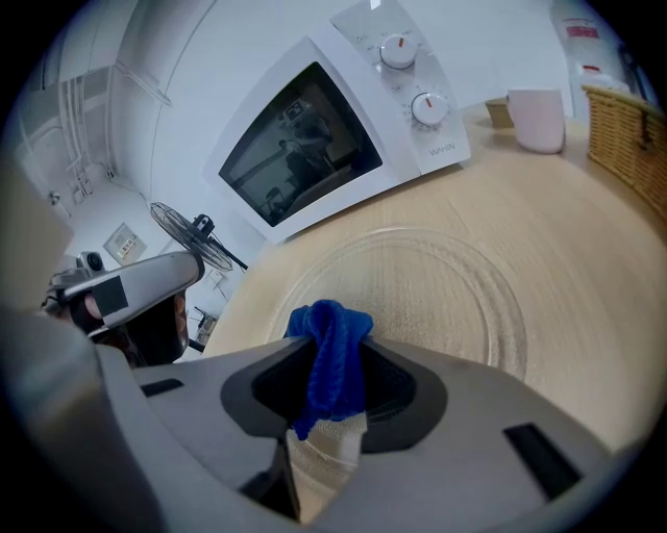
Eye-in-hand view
the surface at column 337, row 358 depth (from camera)	0.083 meters
the surface at column 480, row 271-to-surface at column 299, row 295 depth gap	0.116 meters
the surface at column 310, row 204 depth from viewpoint	0.285 meters
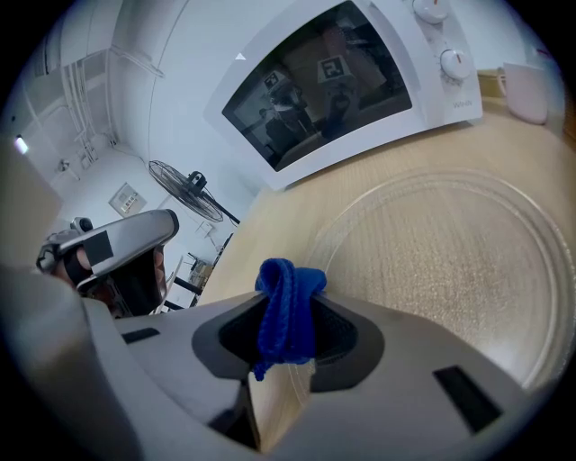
the surface at column 301, row 208 depth (from camera)	0.237 meters
the surface at column 301, row 103-to-surface at column 279, row 207 depth gap	0.133 meters
the surface at column 241, row 314 depth from viewpoint	0.068 meters
